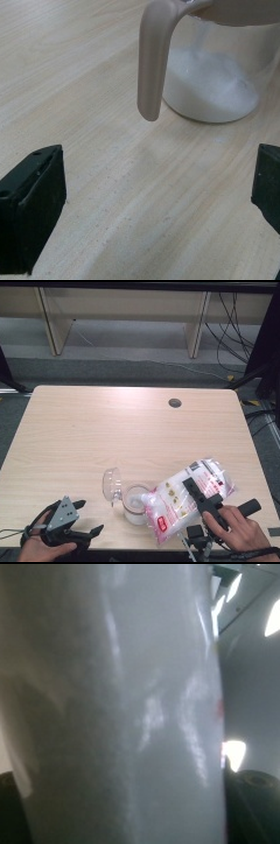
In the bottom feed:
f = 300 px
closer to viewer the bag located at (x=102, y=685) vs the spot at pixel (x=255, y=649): The bag located at (x=102, y=685).
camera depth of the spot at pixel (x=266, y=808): 0.072 m.
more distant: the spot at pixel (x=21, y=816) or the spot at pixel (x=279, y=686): The spot at pixel (x=279, y=686).
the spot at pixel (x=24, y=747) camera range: 0.057 m.
